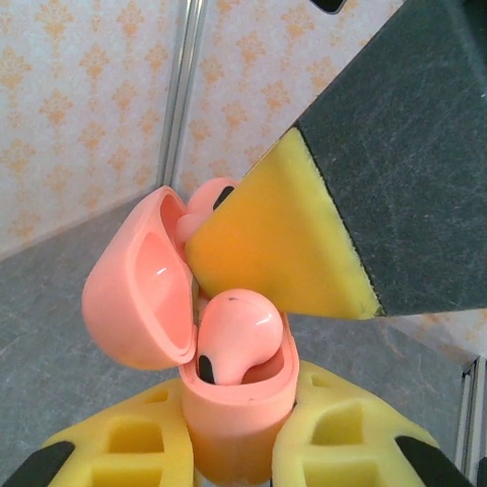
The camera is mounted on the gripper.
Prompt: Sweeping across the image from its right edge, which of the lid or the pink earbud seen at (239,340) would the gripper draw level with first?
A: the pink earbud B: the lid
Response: A

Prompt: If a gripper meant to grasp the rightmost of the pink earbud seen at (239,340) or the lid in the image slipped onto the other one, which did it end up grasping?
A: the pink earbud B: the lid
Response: B

